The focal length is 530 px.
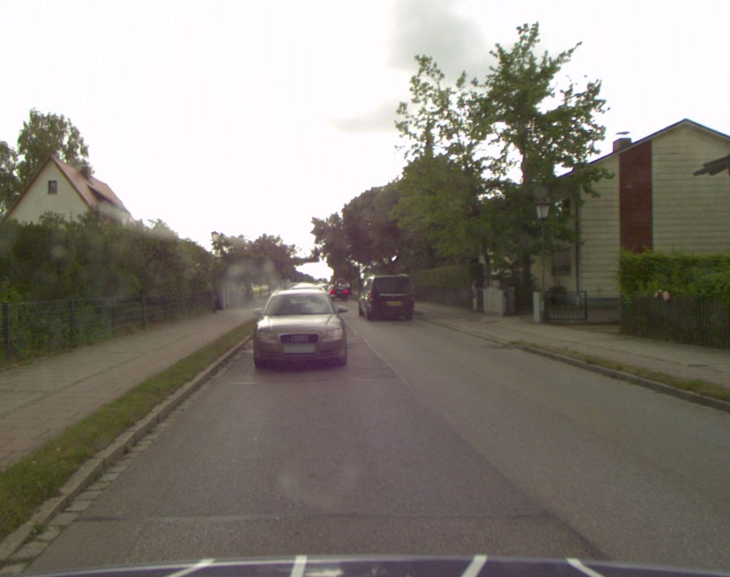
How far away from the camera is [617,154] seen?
1023 inches

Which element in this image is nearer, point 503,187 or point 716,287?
point 716,287

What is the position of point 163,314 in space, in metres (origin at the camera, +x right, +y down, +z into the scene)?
(-7.19, 0.90, 17.86)

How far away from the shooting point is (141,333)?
1523 cm

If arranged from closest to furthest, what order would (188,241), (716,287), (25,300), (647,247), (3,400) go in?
1. (3,400)
2. (25,300)
3. (716,287)
4. (188,241)
5. (647,247)

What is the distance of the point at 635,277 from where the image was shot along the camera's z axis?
1896 cm

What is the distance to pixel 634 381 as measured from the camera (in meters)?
8.63

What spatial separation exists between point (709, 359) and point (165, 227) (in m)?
18.0

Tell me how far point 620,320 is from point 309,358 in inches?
359

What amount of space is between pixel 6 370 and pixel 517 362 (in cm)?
957

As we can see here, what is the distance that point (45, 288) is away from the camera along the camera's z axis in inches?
428

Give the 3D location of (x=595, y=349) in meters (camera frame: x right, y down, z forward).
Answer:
(5.06, 1.37, 12.68)

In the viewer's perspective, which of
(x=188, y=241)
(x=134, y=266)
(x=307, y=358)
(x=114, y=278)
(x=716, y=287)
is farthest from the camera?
(x=188, y=241)

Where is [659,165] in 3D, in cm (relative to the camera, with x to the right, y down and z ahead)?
(1331, -569, 2645)

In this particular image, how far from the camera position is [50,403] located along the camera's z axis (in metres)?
6.58

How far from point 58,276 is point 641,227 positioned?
81.5ft

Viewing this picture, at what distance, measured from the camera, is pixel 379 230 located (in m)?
51.8

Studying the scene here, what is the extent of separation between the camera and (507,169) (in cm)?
2360

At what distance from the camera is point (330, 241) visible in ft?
183

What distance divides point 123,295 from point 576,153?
1877 cm

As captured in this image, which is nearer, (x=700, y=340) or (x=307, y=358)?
(x=307, y=358)

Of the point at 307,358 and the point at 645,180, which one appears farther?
the point at 645,180

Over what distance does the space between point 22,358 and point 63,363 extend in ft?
3.31
